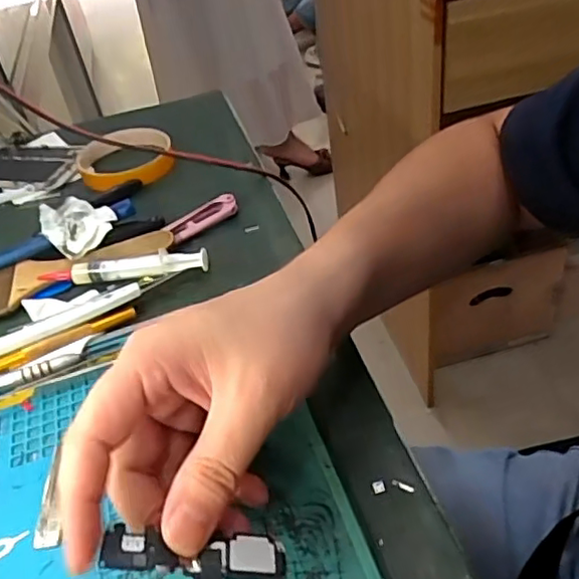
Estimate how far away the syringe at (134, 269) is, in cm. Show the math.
Opposite edges: (38, 278), (208, 258)
Physical size ≈ 11.3 cm
Apparent size = √((208 − 38)² + (278 − 258)²) = 171 px
Focal length ≈ 610 px
Distance = focal length × physical size / apparent size = 610 × 11.3 / 171 = 40.3 cm
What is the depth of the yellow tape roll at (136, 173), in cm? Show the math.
Opposite edges: (76, 161), (171, 146)
Physical size ≈ 8.4 cm
Apparent size = √((171 − 76)² + (161 − 146)²) = 96 px
Distance = focal length × physical size / apparent size = 610 × 8.4 / 96 = 53.4 cm
